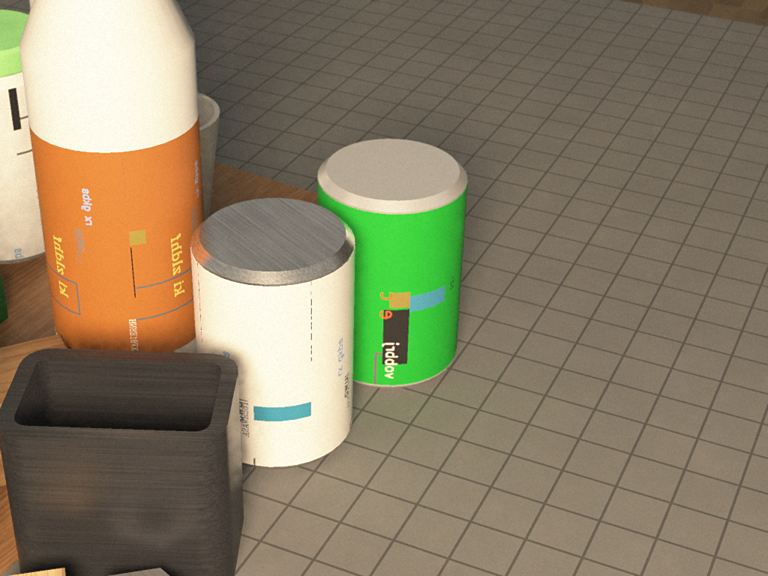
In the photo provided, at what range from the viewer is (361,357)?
0.68 m

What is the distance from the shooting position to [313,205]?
62.9 cm

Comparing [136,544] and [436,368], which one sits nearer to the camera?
[136,544]

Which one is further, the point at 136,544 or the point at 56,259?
the point at 56,259

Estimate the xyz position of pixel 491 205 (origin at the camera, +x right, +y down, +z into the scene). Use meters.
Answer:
(0.069, -0.053, 0.861)

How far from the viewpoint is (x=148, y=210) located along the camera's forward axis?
1.972 feet

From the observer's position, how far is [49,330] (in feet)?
2.39

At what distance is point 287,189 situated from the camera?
2.860 feet

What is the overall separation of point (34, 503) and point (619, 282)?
381 mm

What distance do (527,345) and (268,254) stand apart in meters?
0.20

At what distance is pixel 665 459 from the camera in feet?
2.13

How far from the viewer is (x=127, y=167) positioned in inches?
23.07

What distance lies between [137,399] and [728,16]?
9.773ft

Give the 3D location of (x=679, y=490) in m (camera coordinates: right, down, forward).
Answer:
(0.138, 0.095, 0.632)

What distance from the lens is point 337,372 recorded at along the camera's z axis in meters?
0.62

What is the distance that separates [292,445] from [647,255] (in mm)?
291

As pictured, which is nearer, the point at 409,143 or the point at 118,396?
the point at 118,396
